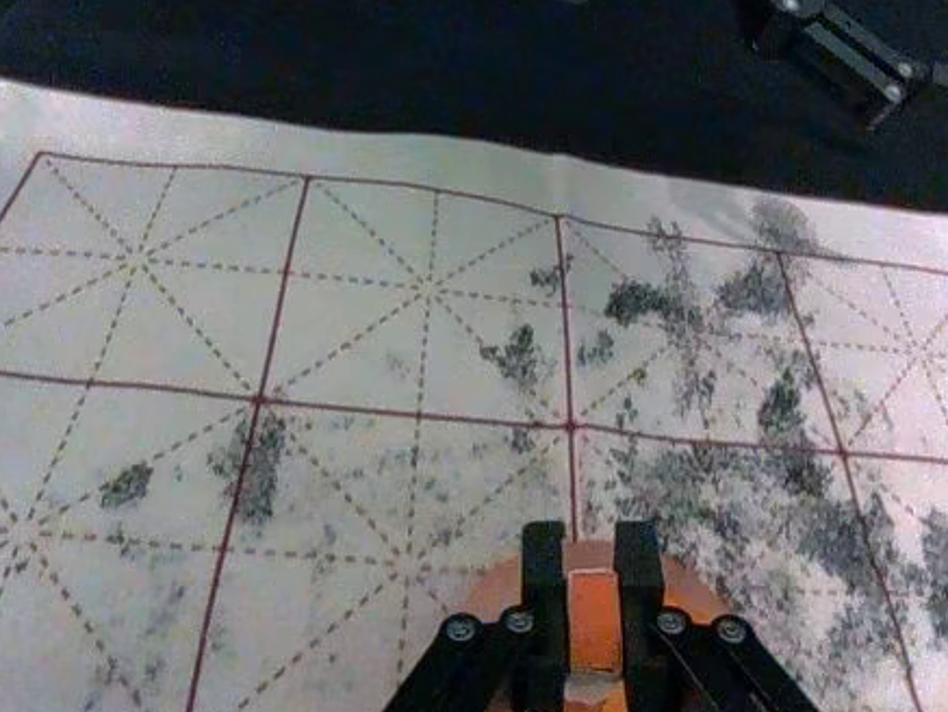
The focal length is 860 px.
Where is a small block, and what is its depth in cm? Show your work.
Position in the image: (595, 619)
Edges: (594, 567), (594, 671)
Apparent span = 671 - 567 = 104 px
Actual span ~ 1.7 cm
Distance = focal length * actual span / apparent span = 860 * 1.7 / 104 = 14.1 cm
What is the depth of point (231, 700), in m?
0.206
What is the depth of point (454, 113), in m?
0.378
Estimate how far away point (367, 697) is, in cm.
21.3
